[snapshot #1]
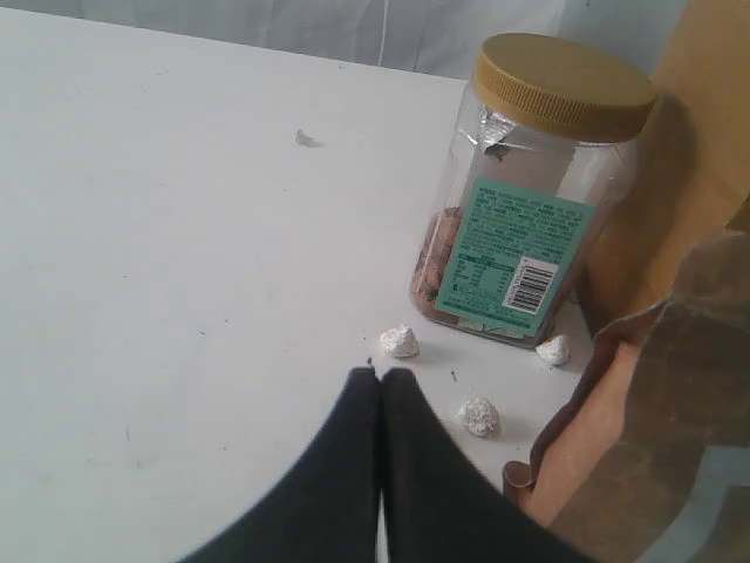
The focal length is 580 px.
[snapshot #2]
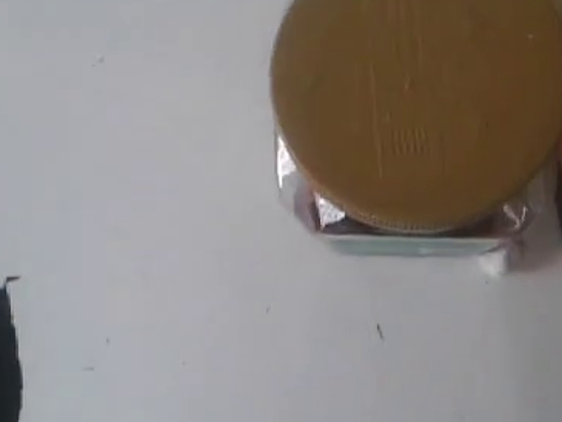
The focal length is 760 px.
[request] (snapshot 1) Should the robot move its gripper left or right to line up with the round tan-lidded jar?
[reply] right
